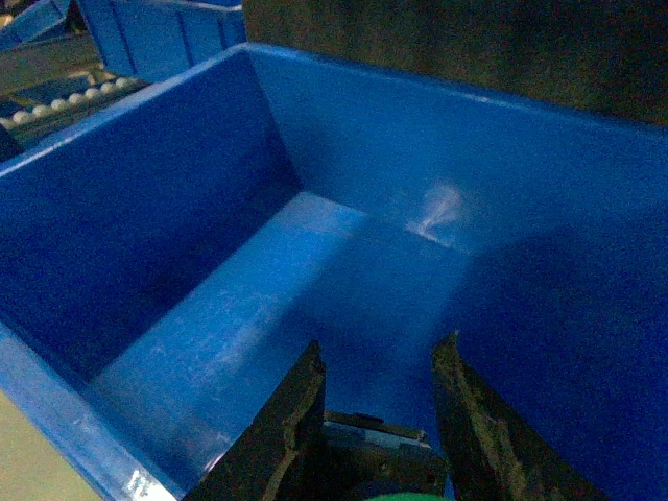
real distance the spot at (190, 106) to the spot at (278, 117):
10 centimeters.
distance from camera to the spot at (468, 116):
34 centimeters.
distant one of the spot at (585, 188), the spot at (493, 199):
The spot at (493, 199).
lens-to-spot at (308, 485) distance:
8 centimeters.
